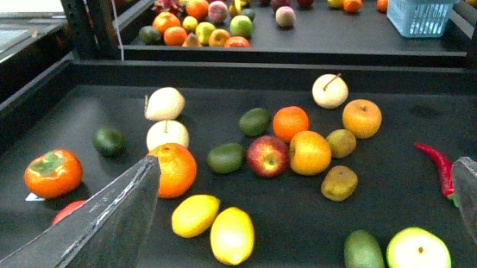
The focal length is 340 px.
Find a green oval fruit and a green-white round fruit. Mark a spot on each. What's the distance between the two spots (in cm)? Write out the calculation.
Green oval fruit: pixel (363, 260), depth ≈ 48.1 cm
Green-white round fruit: pixel (417, 260), depth ≈ 46.8 cm
Offset across the image ≈ 7.2 cm
Depth offset = 48.1 - 46.8 = 1.3 cm
Distance = √(offset across the image² + depth offset²) = √(7.2² + 1.3²) = 7.3 cm
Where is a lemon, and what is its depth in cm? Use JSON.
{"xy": [232, 235], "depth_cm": 51.0}
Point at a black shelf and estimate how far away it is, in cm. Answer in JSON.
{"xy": [431, 106], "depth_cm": 88.3}
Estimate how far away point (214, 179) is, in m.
0.664
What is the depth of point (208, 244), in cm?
55.0
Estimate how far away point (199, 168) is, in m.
0.693
